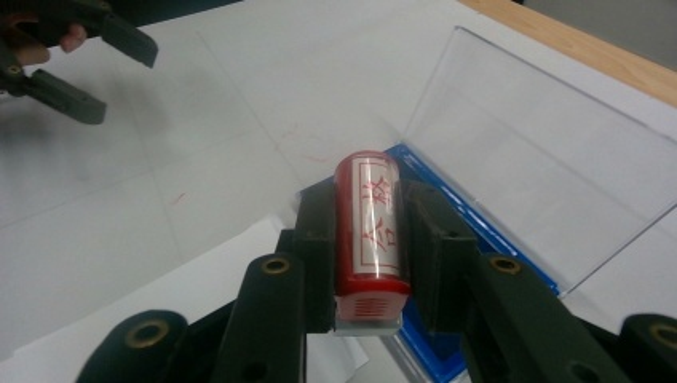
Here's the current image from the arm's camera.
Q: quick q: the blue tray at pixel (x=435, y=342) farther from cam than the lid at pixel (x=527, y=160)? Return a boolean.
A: false
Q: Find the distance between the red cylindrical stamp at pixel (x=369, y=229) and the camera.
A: 8.8 cm
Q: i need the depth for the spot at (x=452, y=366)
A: 15.6 cm
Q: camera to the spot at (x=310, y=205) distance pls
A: 9.1 cm
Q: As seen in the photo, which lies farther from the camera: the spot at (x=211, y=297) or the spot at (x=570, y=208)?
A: the spot at (x=570, y=208)
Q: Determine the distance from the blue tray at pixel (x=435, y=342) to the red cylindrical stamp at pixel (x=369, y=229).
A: 10.4 cm
